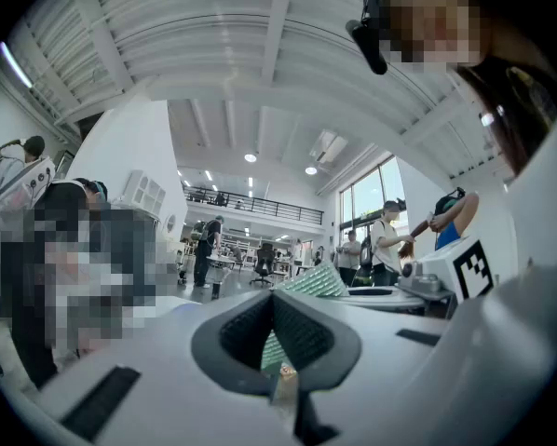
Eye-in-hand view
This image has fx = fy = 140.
- In this picture, how far from the camera is point x=365, y=164? I need it in metres. Format: JSON
- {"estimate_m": 4.29}
- Point x=314, y=230 further away than point x=367, y=182? Format: JSON
- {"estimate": true}
- Point x=154, y=138 is how far from the camera? I need it in metres. Format: JSON
- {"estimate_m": 1.92}
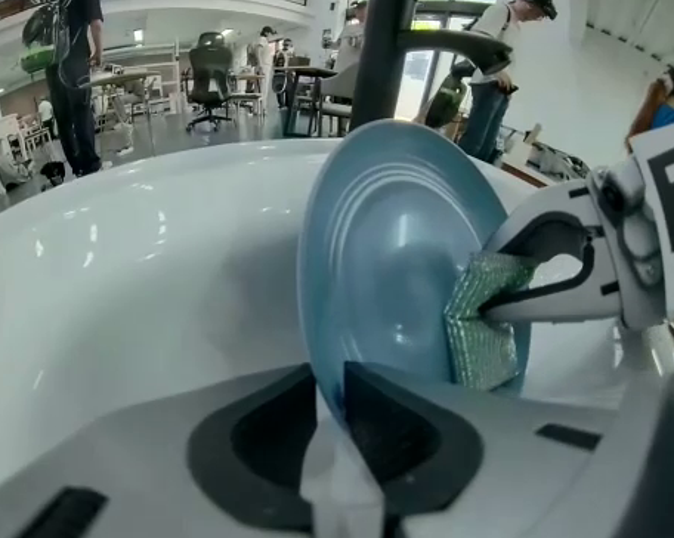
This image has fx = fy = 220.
- In this picture, how far from the camera is point x=509, y=274? I need it in metres. Format: JSON
- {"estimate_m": 0.14}
- Point x=200, y=139 further away than point x=414, y=68? Format: JSON
- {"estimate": false}
- Point x=532, y=303 is how far from the camera? I need it in metres. Format: JSON
- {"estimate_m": 0.12}
